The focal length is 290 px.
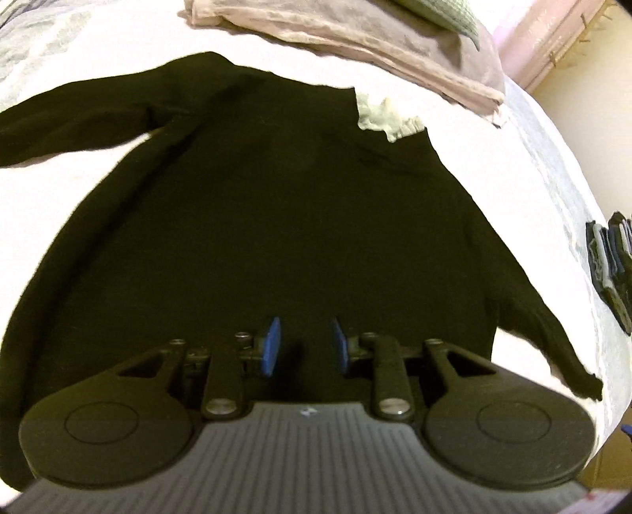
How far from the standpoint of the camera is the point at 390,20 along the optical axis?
0.442 m

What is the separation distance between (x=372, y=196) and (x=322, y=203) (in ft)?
0.207

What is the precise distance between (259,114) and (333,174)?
11.1cm

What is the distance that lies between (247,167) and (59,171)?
0.631 ft

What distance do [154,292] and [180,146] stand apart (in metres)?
0.142

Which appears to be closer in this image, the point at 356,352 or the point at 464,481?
the point at 464,481

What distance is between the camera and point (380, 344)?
0.333 feet

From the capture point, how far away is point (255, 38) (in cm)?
42.2

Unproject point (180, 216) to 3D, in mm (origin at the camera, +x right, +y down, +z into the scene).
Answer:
(-103, -35, 226)

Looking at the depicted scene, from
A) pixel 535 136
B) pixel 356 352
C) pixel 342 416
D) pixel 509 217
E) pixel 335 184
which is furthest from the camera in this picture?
pixel 535 136

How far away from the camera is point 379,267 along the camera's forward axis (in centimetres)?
27.0

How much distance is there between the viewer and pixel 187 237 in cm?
22.0

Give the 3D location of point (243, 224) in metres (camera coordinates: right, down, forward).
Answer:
(-0.054, -0.029, 0.243)

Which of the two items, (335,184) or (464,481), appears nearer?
(464,481)

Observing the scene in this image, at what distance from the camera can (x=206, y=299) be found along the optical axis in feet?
0.675

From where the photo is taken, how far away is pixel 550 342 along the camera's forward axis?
0.976ft

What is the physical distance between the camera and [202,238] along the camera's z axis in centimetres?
22.5

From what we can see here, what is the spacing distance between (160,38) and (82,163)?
307 mm

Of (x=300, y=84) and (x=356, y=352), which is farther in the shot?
(x=300, y=84)

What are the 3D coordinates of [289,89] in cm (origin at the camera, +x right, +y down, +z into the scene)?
(-2.7, -22.3, 35.2)

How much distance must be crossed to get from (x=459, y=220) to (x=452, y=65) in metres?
0.445

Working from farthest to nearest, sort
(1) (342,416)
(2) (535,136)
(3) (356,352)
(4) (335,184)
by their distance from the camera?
(2) (535,136) → (4) (335,184) → (3) (356,352) → (1) (342,416)

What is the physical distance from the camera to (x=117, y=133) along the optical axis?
0.241 meters
